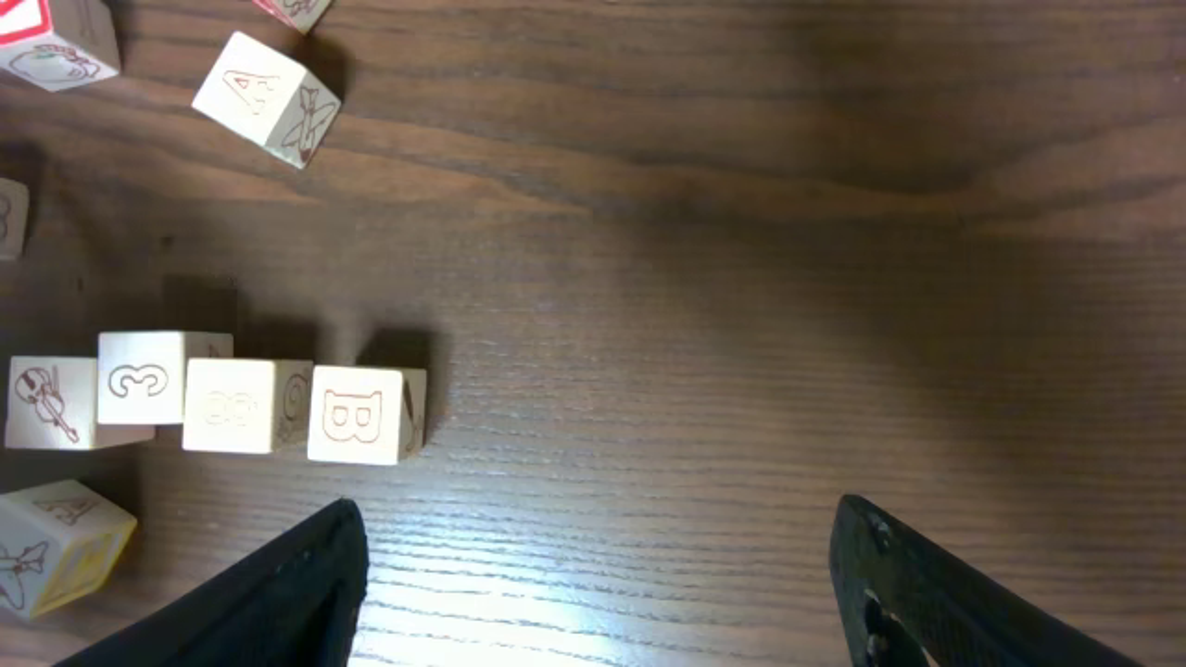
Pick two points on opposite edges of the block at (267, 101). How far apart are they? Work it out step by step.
Physical span ≈ 3.0 cm
Edges: (247, 137), (292, 60)
Apparent span = √((292 - 247)² + (137 - 60)²) = 89 px
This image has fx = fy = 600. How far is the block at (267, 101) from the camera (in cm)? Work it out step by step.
Depth = focal length × physical span / apparent span = 600 × 3.0 / 89 = 20.2 cm
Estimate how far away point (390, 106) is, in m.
0.228
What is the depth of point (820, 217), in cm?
22.0
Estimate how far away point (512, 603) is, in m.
0.217
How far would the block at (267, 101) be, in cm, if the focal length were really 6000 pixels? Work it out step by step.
Depth = focal length × physical span / apparent span = 6000 × 3.0 / 89 = 202.2 cm
